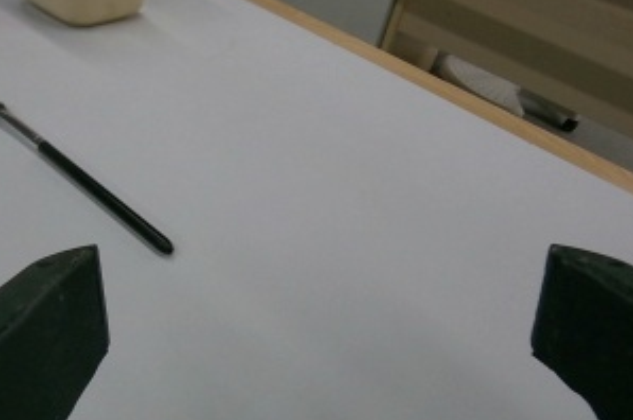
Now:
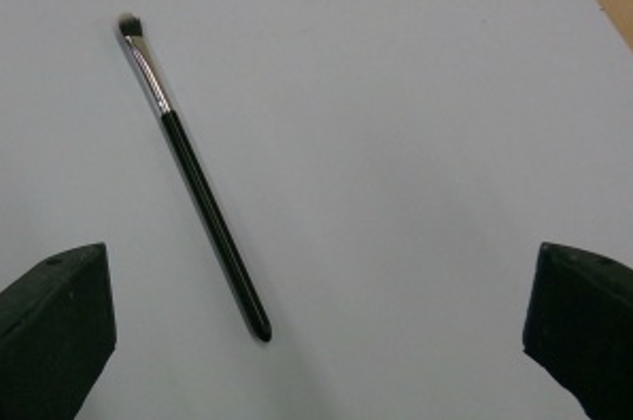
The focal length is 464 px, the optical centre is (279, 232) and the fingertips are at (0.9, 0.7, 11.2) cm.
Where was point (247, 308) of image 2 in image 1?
[147, 236]
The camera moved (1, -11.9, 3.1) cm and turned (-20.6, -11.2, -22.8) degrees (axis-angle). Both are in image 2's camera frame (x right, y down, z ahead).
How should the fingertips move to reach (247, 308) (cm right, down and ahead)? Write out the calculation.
In image 1: (147, 236)
Lens distortion: small
With the camera's turn undone = (147, 236) rotated by (20.6, 11.2, 22.8) degrees = (276, 32)
Shift in y = 32 - 308 = -276 px
Pixels from centre = 32 - 232 = -200 px
Depth = (focal length * move down - pixels from centre * move ahead) / shift = (464 * (-11.9) - (-200) * 3.1) / (-276) = (-5521.6 - (-620)) / (-276) = -4901.6 / (-276) = 17.8 cm
Right of the camera = (x - centre x) * depth / focal length = (247 - 279) * 17.8 / 464 = -1.2 cm
Down from the camera = (y - centre y) * depth / focal length = (308 - 232) * 17.8 / 464 = 2.9 cm
Offset = (right, down, depth) - fingertips = (-1.2, 2.9, 17.8) - (0.9, 0.7, 11.2) = (-2.1, 2.2, 6.6) cm
Between the fingers? no
